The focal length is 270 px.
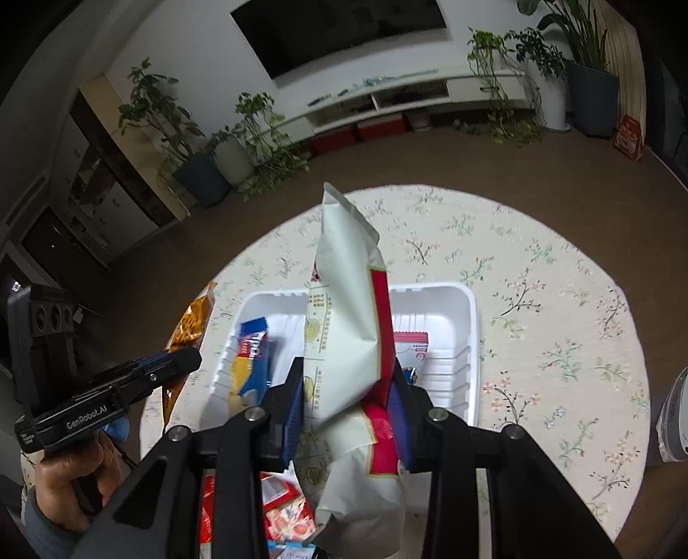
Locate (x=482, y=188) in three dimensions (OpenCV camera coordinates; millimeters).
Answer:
(629, -501, 1019)

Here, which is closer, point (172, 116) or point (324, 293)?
point (324, 293)

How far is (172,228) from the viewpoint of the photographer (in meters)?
2.490

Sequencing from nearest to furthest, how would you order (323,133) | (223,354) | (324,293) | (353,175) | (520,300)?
1. (324,293)
2. (520,300)
3. (223,354)
4. (353,175)
5. (323,133)

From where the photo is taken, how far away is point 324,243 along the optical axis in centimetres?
10.3

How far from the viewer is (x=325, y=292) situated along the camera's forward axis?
0.105 meters

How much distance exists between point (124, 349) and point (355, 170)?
2.163m

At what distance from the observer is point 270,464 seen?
6.0cm

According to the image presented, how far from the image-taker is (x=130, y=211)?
237.5 centimetres

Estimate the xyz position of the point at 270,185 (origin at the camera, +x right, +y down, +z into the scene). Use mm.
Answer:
(-573, -864, 1830)

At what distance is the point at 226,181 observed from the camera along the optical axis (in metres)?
2.116

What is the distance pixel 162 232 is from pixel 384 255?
3.335m

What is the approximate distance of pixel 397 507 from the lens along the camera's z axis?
0.071 metres

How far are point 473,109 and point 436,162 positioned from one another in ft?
2.362

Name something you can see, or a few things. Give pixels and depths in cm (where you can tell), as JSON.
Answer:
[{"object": "white tray", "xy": [469, 310], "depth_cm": 20.7}, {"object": "TV shelf", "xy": [404, 95], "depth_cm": 139.3}, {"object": "grey cylindrical container", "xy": [675, 422]}]

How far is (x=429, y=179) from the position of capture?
1190mm

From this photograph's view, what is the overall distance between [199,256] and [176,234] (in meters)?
0.960
